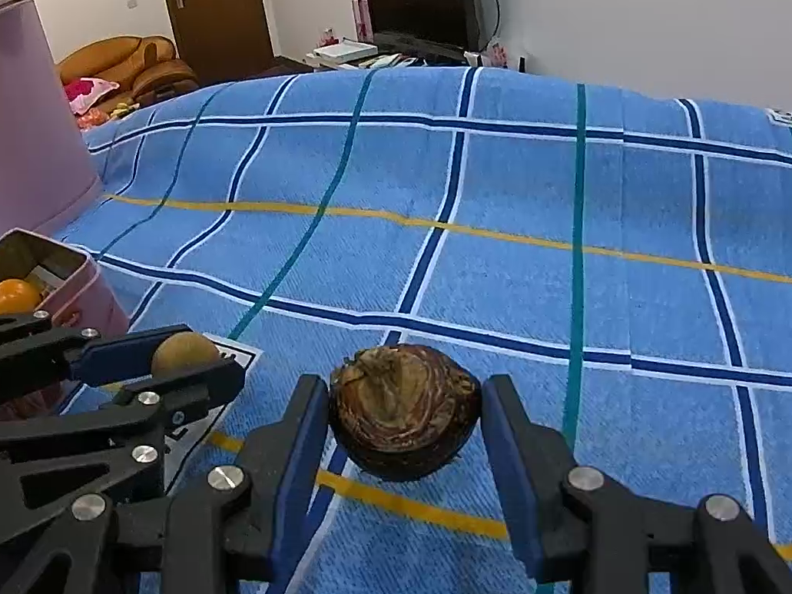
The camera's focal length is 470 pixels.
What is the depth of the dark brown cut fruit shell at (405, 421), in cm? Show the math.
True size ≈ 3.6 cm
Endpoints: (404, 343), (407, 481)
Size in pixels = √((407 − 404)² + (481 − 343)²) = 138 px
Depth = focal length × true size ÷ size in pixels = 470 × 3.6 ÷ 138 = 12.3 cm
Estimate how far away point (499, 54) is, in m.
1.506
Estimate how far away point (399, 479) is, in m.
0.114
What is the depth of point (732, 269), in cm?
21.2
